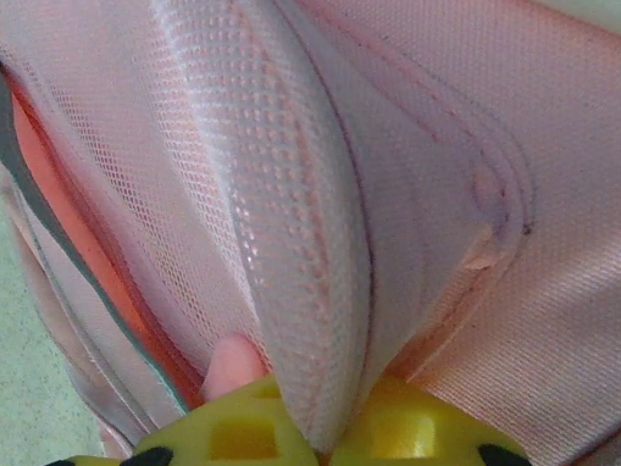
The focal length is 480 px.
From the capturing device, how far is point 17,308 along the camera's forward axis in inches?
17.26

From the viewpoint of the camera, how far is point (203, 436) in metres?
0.068

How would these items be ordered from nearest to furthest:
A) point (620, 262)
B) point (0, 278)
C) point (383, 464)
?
point (383, 464)
point (620, 262)
point (0, 278)

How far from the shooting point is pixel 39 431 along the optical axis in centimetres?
43.1

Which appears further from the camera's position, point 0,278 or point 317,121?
point 0,278

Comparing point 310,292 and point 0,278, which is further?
point 0,278

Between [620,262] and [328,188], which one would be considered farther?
[620,262]

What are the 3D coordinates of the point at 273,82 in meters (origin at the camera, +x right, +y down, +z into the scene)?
(-0.005, -0.022, 0.068)

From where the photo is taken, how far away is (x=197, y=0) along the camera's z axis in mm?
77

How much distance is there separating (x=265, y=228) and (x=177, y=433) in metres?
0.031

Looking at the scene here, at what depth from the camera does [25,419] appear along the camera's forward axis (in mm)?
449

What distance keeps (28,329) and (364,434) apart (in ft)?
1.463

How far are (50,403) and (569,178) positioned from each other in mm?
451

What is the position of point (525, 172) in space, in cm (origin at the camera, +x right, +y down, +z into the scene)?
(4.1, -1.1, 8.9)

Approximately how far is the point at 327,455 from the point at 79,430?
1.291ft

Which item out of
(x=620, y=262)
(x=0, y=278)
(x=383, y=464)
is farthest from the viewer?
(x=0, y=278)

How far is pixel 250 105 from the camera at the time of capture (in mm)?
70

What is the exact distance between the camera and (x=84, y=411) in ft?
1.242

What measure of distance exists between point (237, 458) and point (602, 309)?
0.229ft

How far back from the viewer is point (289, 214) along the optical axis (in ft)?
0.219

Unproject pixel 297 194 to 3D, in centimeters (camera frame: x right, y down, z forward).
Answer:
(-0.2, -0.5, 6.6)

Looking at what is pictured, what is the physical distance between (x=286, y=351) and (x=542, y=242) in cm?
5.3

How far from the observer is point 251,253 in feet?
0.234
